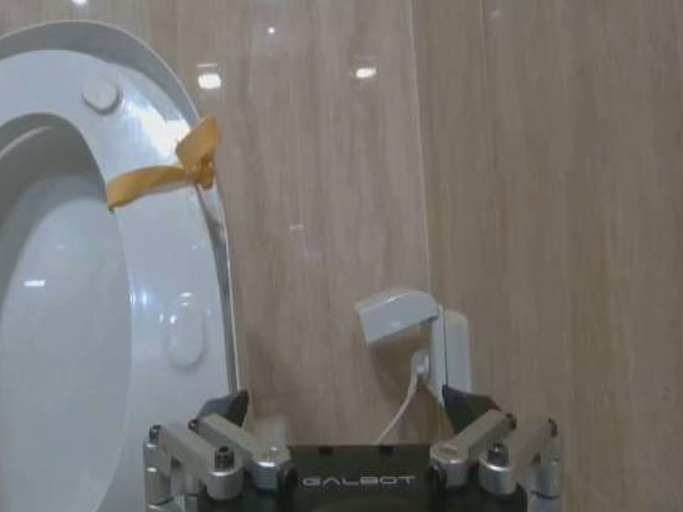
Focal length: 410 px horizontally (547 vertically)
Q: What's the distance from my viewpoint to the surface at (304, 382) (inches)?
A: roughly 26.0 inches
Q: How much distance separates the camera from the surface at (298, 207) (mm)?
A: roughly 681 millimetres
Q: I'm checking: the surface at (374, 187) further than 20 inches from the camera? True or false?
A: true
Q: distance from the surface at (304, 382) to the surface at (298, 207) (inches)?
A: roughly 8.6 inches
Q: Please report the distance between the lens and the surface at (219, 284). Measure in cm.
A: roughly 34.1 centimetres
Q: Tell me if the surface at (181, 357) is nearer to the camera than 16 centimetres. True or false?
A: false
